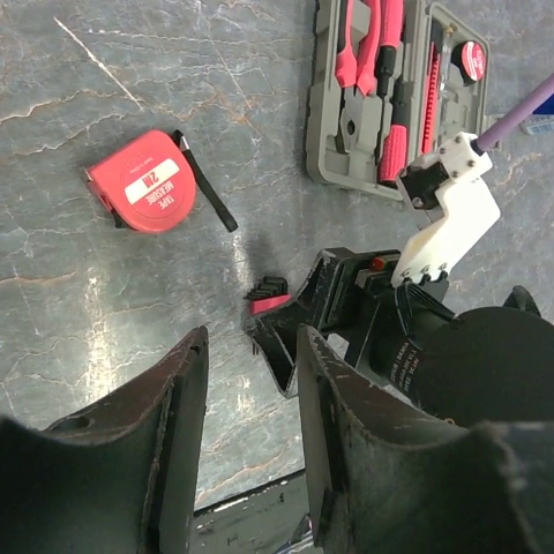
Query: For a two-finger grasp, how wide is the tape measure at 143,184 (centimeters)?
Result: About 5.9 cm across.
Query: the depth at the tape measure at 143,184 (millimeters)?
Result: About 278 mm from the camera.
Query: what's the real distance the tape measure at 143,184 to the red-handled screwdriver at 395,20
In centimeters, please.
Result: They're about 29.0 cm apart.
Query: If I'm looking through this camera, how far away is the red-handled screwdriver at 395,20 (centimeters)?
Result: Roughly 40.4 cm from the viewpoint.
